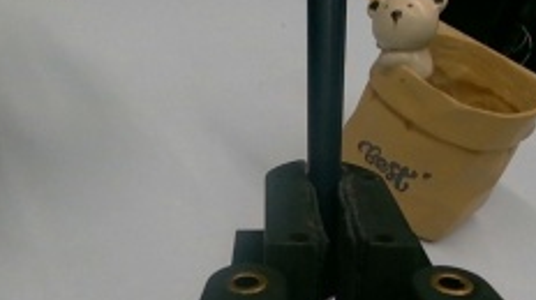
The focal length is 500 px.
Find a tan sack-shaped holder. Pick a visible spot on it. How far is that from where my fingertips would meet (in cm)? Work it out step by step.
Where the fingertips would meet: at (316, 216), depth: about 11.2 cm
Tan sack-shaped holder: at (435, 135), depth: about 21.3 cm
Forward = object depth - fingertip depth = 21.3 - 11.2 = 10.1 cm
Right of the fingertips: about 5.9 cm
Down from the fingertips: about -2.9 cm
Total distance = sqrt(forward^2 + right^2 + down^2) = sqrt(10.1^2 + 5.9^2 + (-2.9)^2) = 12.1 cm
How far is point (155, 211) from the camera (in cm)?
23.3
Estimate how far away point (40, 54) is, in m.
0.32
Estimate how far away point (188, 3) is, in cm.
41.8
